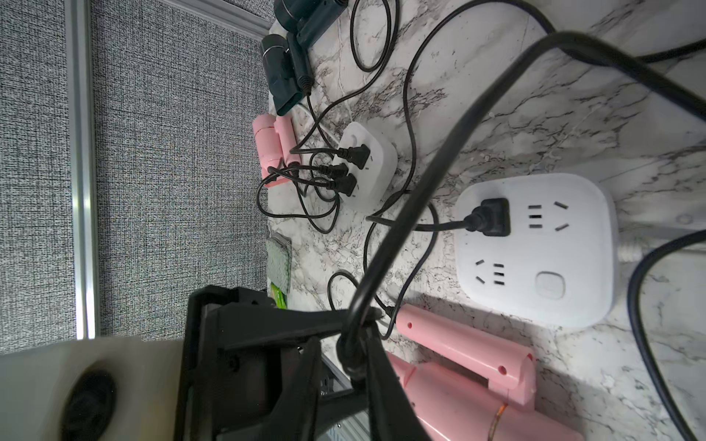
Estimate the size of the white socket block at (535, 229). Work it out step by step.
Actual span ≈ 9.7 cm
Opposite edges: (535, 319), (536, 175)
Apparent span = √((536 − 535)² + (319 − 175)²) = 144 px
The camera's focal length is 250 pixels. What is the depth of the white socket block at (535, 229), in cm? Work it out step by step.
Depth = focal length × actual span ÷ apparent span = 250 × 9.7 ÷ 144 = 16.8 cm
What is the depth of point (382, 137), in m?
0.317
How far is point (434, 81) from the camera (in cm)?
27.3
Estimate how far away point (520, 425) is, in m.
0.174
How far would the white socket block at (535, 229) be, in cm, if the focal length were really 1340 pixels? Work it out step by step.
Depth = focal length × actual span ÷ apparent span = 1340 × 9.7 ÷ 144 = 90.3 cm
